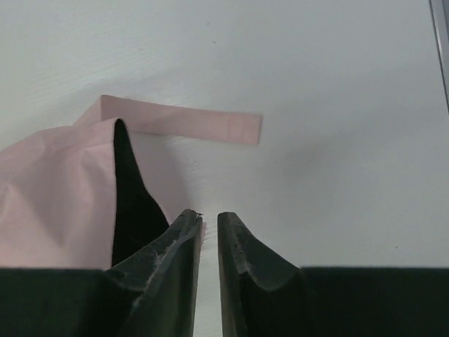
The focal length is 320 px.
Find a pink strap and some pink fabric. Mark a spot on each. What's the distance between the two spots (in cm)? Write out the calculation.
Pink strap: at (153, 118), depth ~ 33.0 cm
Pink fabric: at (22, 213), depth ~ 17.6 cm
Gap across the image ~ 9.2 cm
Depth gap = 33.0 - 17.6 = 15.4 cm
Total distance = sqrt(gap across the image**2 + depth gap**2) = sqrt(9.2**2 + 15.4**2) = 17.9 cm
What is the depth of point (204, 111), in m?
0.329
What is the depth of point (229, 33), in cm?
31.7
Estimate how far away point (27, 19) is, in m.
0.315
